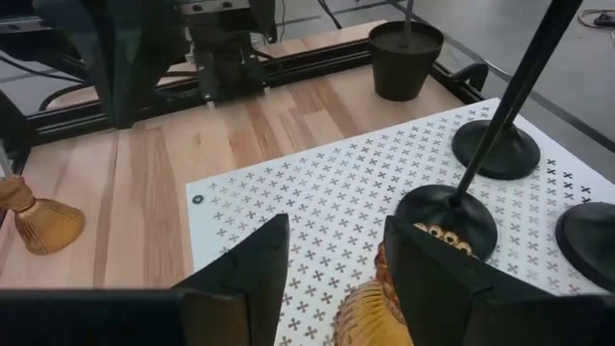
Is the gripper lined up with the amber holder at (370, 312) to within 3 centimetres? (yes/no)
No.

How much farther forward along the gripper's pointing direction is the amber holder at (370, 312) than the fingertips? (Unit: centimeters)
2

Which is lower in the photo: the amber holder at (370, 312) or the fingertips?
The amber holder at (370, 312).

